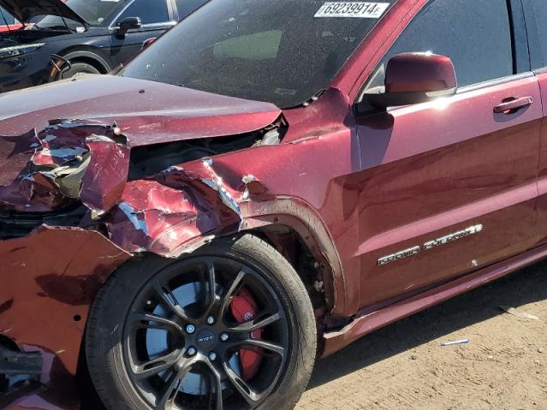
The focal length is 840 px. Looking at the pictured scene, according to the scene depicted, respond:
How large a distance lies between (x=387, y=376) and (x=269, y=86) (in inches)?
57.4

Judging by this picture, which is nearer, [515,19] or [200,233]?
[200,233]

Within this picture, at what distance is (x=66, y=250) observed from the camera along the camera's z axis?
9.35 ft

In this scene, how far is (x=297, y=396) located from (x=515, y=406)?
1025 mm

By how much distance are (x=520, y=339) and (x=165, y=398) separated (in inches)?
81.7

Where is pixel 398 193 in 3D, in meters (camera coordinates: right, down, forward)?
(0.54, -0.05, 3.68)

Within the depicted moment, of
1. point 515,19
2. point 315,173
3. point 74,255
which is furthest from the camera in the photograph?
point 515,19

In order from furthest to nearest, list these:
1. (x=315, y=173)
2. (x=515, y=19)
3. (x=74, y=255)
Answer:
1. (x=515, y=19)
2. (x=315, y=173)
3. (x=74, y=255)

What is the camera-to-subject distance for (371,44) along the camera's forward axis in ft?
12.1

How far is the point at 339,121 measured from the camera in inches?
138

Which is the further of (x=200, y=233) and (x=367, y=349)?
(x=367, y=349)

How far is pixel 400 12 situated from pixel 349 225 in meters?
1.01

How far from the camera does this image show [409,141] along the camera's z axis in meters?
3.67

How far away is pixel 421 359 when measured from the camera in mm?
4114

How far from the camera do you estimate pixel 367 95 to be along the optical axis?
3.58 metres

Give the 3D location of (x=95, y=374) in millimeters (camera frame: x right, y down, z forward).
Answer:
(-639, 608, 2997)

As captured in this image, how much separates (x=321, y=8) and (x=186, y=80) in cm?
73

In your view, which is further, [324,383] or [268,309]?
[324,383]

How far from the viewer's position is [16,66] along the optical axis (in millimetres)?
9936

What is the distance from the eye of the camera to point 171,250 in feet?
9.54

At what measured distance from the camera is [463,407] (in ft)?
12.0

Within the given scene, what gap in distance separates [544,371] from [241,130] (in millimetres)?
1907

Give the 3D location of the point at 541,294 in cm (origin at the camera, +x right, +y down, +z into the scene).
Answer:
(157, 53, 495)
